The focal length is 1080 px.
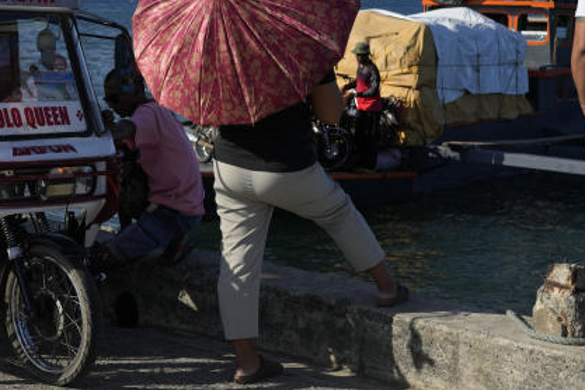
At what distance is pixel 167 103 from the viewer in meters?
5.35

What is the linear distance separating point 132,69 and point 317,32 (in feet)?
6.41

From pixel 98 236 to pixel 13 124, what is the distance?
1.32m

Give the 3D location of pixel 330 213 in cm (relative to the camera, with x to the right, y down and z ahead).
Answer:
(20, 10, 578)

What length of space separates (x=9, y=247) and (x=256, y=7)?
1.88 metres

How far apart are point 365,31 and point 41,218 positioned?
14420mm

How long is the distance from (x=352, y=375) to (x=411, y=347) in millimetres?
450

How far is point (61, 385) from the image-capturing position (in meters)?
5.66

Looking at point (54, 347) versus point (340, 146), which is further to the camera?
point (340, 146)

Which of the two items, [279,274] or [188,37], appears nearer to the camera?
[188,37]

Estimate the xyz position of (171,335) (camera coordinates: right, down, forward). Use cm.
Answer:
(-76, 89, 681)

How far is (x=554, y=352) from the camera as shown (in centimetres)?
527

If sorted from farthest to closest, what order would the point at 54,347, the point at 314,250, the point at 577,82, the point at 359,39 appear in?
the point at 359,39
the point at 314,250
the point at 54,347
the point at 577,82

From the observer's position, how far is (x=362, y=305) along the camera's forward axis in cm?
603

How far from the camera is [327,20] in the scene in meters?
5.21

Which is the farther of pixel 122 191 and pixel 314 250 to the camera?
pixel 314 250

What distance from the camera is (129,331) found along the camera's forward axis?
687cm

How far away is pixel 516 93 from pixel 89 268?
1715 centimetres

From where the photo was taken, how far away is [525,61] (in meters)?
22.8

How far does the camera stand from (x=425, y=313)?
19.2 feet

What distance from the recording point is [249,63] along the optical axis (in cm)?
519

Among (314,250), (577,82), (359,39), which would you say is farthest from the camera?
(359,39)

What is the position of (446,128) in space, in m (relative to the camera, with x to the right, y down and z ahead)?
(2.89, -1.27, 20.81)
